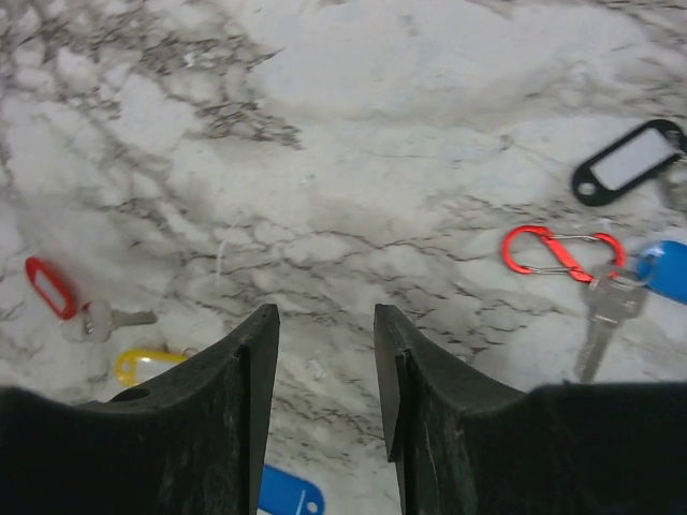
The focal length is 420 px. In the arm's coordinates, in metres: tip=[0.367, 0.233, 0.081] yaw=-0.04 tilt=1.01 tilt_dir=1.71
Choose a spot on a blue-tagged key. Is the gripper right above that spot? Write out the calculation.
Blue-tagged key: at (661, 262)
Spot straight below the gripper: (364, 309)
Offset right in the picture ≈ 0.128 m
Offset up in the picture ≈ 0.019 m
Picture right, in the arm's axes = (cos(yaw), sin(yaw)) = (cos(-0.04), sin(-0.04)) = (0.999, -0.040)
Picture up, in the arm's axes = (-sin(yaw), cos(yaw)) = (0.040, 0.999)
Move = offset right * picture right + offset up * picture up = 0.128 * (0.999, -0.040) + 0.019 * (0.040, 0.999) = (0.129, 0.014) m
Target = tip + move = (0.367, 0.233) + (0.129, 0.014) = (0.496, 0.247) m
Distance to move = sqrt(0.129^2 + 0.014^2) = 0.130 m
Lined up (within 0.02 m)? 0.130 >= 0.02, so no
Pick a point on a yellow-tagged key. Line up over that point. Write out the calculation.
Yellow-tagged key: at (140, 365)
Spot straight below the gripper: (364, 309)
Offset right in the picture ≈ -0.126 m
Offset up in the picture ≈ -0.031 m
Picture right, in the arm's axes = (cos(yaw), sin(yaw)) = (cos(-0.04), sin(-0.04)) = (0.999, -0.040)
Picture up, in the arm's axes = (-sin(yaw), cos(yaw)) = (0.040, 0.999)
Move = offset right * picture right + offset up * picture up = -0.126 * (0.999, -0.040) + (-0.031) * (0.040, 0.999) = (-0.127, -0.026) m
Target = tip + move = (0.367, 0.233) + (-0.127, -0.026) = (0.240, 0.207) m
Distance to move = sqrt((-0.127)^2 + (-0.026)^2) = 0.130 m
Lined up already (within 0.02 m)? 0.130 >= 0.02, so no
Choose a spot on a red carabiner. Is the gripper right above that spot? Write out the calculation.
Red carabiner: at (571, 267)
Spot straight below the gripper: (364, 309)
Offset right in the picture ≈ 0.095 m
Offset up in the picture ≈ 0.018 m
Picture right, in the arm's axes = (cos(yaw), sin(yaw)) = (cos(-0.04), sin(-0.04)) = (0.999, -0.040)
Picture up, in the arm's axes = (-sin(yaw), cos(yaw)) = (0.040, 0.999)
Move = offset right * picture right + offset up * picture up = 0.095 * (0.999, -0.040) + 0.018 * (0.040, 0.999) = (0.096, 0.014) m
Target = tip + move = (0.367, 0.233) + (0.096, 0.014) = (0.463, 0.247) m
Distance to move = sqrt(0.096^2 + 0.014^2) = 0.097 m
Lined up (within 0.02 m)? 0.097 >= 0.02, so no
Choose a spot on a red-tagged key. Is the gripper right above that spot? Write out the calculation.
Red-tagged key: at (46, 281)
Spot straight below the gripper: (364, 309)
Offset right in the picture ≈ -0.199 m
Offset up in the picture ≈ 0.016 m
Picture right, in the arm's axes = (cos(yaw), sin(yaw)) = (cos(-0.04), sin(-0.04)) = (0.999, -0.040)
Picture up, in the arm's axes = (-sin(yaw), cos(yaw)) = (0.040, 0.999)
Move = offset right * picture right + offset up * picture up = -0.199 * (0.999, -0.040) + 0.016 * (0.040, 0.999) = (-0.198, 0.024) m
Target = tip + move = (0.367, 0.233) + (-0.198, 0.024) = (0.169, 0.257) m
Distance to move = sqrt((-0.198)^2 + 0.024^2) = 0.199 m
Lined up (within 0.02 m)? 0.199 >= 0.02, so no
